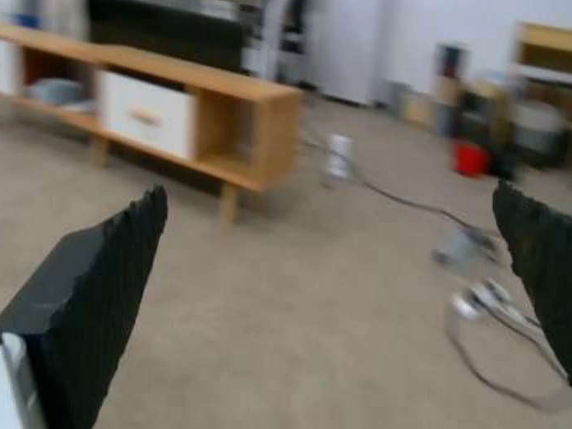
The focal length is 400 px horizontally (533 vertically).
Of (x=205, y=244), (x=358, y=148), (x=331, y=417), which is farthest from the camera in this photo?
(x=358, y=148)

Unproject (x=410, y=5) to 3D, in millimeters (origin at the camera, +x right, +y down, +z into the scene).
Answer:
(1302, -1645, 4105)

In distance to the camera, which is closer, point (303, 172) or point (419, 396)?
point (419, 396)

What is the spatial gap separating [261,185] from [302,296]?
362mm

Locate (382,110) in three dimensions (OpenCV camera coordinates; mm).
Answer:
(1051, -855, 4314)

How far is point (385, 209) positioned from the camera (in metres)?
1.938

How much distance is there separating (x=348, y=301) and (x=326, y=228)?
45.4 centimetres

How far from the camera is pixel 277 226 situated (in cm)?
161.3

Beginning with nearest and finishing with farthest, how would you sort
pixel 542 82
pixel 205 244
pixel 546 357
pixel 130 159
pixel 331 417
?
pixel 331 417
pixel 546 357
pixel 205 244
pixel 130 159
pixel 542 82

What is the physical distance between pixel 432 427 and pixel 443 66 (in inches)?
127.48

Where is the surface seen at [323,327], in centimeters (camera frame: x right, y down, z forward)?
(10.4, 23.3, 111.7)

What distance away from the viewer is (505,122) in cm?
309.8

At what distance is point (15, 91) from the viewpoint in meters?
1.899

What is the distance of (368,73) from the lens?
13.678 feet

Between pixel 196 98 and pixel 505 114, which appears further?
pixel 505 114

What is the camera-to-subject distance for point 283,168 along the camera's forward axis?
157.1 cm

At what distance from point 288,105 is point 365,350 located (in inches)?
30.29

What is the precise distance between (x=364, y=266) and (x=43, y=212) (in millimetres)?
1140

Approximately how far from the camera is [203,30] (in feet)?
5.955

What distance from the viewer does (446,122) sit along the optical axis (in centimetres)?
359.3

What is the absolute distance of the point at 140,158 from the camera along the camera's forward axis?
2.021m

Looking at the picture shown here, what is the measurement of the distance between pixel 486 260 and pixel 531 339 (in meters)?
0.424

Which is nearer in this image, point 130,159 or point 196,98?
point 196,98
